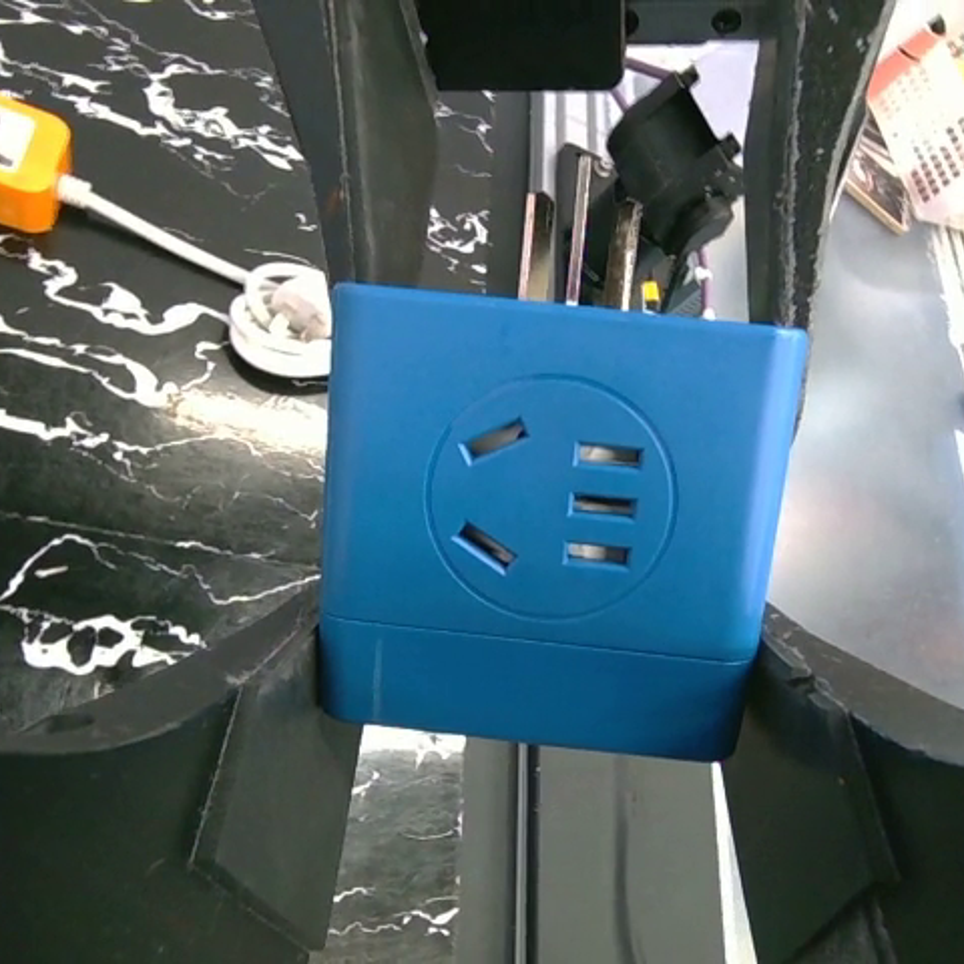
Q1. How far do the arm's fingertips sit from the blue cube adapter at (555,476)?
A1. 5.6 centimeters

